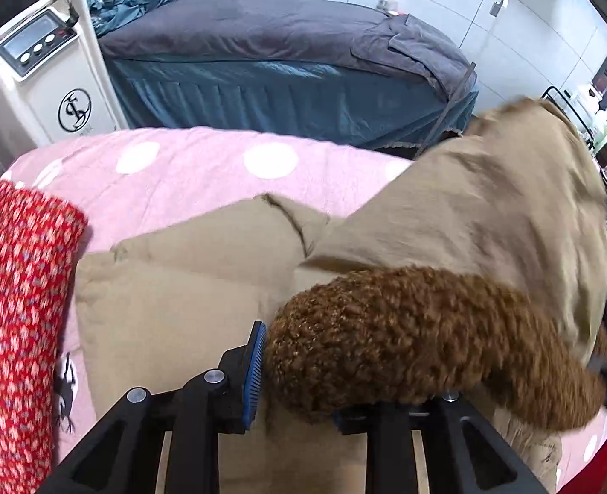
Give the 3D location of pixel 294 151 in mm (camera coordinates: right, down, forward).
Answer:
(-12, -136, 355)

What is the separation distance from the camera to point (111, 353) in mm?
123

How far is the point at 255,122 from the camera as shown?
2.992 ft

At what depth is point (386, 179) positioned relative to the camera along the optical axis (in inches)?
13.99

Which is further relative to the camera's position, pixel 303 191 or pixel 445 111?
pixel 445 111

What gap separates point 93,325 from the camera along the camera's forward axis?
13.2 cm

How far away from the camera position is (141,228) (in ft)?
0.860

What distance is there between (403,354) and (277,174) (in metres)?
0.298

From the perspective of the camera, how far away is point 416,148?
846 millimetres

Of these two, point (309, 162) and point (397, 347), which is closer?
point (397, 347)

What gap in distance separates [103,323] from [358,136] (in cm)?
89.3

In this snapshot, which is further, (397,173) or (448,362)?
(397,173)

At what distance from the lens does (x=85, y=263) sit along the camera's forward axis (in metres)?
0.153

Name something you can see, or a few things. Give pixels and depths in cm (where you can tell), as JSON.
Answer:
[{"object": "tan coat", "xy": [190, 278]}, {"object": "grey cover", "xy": [270, 35], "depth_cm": 57.8}, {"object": "red knit garment", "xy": [11, 313]}, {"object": "pink dotted quilt", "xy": [190, 164], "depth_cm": 31.4}, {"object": "white machine", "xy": [49, 77]}]

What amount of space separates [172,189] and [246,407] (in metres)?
0.296

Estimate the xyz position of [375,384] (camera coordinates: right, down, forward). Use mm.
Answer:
(21, 38, 64)

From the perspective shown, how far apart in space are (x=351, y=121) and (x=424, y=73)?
311 mm

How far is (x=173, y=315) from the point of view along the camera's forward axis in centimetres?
14.6
